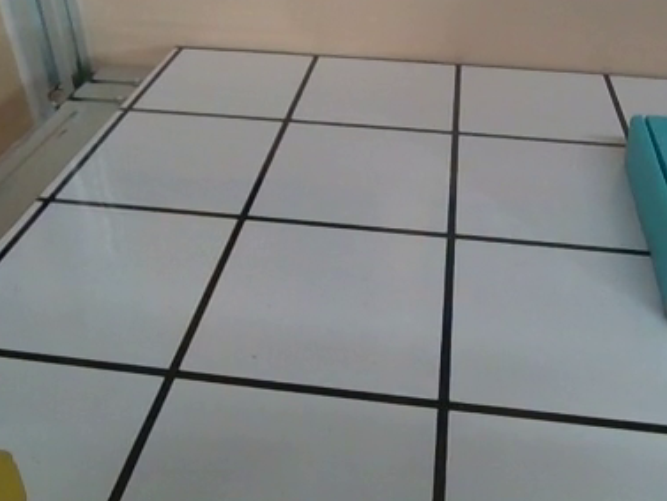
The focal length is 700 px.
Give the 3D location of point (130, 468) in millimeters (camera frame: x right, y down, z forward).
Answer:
(-65, 70, 229)

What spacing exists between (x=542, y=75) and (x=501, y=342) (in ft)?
0.84

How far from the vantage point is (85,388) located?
25.5 cm

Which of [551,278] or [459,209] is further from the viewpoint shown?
[459,209]

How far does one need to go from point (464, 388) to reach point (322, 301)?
0.07 metres

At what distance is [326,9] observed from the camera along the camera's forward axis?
47.1 centimetres

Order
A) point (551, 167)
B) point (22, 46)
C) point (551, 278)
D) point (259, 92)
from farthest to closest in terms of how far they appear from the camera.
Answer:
point (22, 46), point (259, 92), point (551, 167), point (551, 278)

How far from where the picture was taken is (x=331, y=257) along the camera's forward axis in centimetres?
31.3

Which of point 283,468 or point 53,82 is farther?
point 53,82

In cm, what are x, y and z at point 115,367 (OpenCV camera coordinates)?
(-8.1, 4.3, 26.3)

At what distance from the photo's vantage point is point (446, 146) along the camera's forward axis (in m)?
0.39

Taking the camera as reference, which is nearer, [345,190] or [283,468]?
[283,468]

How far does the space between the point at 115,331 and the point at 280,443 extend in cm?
8.6

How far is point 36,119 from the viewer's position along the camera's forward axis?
1.640 feet

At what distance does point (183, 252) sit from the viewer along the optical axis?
0.32 meters

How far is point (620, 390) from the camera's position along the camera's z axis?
25.0 centimetres

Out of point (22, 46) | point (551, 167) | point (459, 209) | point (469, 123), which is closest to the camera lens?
point (459, 209)

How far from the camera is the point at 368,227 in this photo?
33.1 centimetres

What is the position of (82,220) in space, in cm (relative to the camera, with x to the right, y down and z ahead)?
(-12.0, -1.4, 33.7)

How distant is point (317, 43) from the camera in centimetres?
48.7

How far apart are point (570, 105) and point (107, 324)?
30.4 centimetres

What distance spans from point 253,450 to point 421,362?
0.232 ft

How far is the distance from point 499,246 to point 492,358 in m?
0.07
